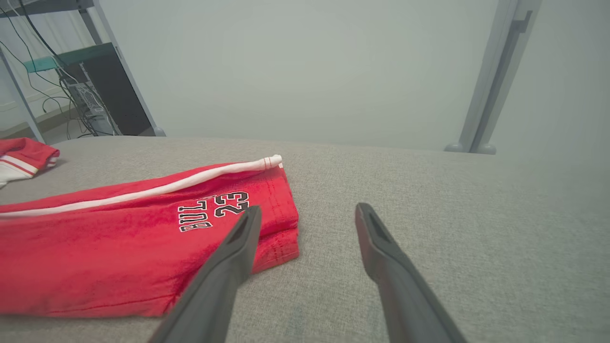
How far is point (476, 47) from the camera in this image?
440 mm

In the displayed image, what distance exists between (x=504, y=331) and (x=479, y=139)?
0.543m

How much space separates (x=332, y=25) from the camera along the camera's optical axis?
0.490 metres

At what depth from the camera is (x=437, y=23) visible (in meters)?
0.436

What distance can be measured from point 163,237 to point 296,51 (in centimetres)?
52.0

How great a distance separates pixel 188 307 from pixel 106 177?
1.132ft

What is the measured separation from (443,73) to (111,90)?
1.381 meters

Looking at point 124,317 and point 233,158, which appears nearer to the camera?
point 124,317

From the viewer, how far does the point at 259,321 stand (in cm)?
14.4

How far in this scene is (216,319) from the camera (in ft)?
0.202

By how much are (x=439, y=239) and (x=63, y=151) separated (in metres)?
0.607

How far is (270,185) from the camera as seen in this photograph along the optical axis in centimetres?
23.3

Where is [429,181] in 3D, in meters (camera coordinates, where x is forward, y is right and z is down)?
(0.244, 0.129, -0.009)

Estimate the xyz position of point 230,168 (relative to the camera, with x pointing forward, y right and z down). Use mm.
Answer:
(232, -73, -21)

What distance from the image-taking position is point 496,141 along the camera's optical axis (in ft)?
1.741

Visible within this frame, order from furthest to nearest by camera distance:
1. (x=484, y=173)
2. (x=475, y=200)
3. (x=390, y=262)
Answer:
(x=484, y=173)
(x=475, y=200)
(x=390, y=262)

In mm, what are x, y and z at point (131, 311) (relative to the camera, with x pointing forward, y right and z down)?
(142, -107, 75)

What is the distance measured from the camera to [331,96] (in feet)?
1.909

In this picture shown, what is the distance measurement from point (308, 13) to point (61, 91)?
1.295m

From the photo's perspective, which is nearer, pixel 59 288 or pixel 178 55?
pixel 59 288

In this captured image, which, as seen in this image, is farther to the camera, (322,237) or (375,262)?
(322,237)

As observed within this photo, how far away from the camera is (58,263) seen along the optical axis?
152mm

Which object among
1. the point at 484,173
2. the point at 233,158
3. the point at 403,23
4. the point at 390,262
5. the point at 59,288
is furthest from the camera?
the point at 403,23
